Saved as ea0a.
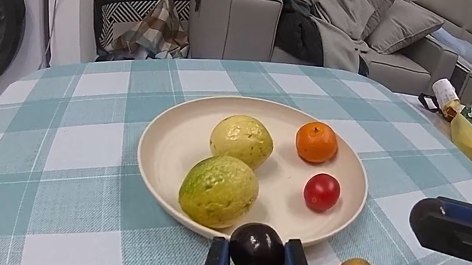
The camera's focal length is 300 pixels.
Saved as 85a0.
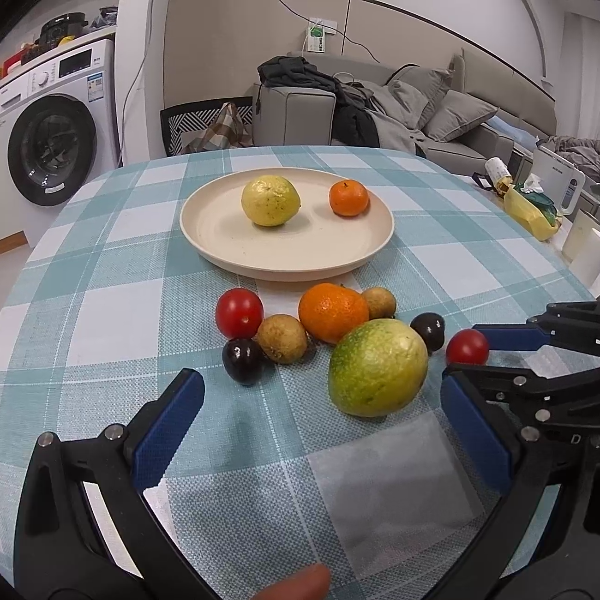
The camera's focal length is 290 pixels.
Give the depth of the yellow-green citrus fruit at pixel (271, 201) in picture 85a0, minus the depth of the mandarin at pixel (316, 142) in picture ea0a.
-4.2 centimeters
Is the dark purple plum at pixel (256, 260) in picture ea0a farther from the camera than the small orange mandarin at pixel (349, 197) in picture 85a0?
No
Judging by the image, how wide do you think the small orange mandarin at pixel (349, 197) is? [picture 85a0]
4.2 centimeters
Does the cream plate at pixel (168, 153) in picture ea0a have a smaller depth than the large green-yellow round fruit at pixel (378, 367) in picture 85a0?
No
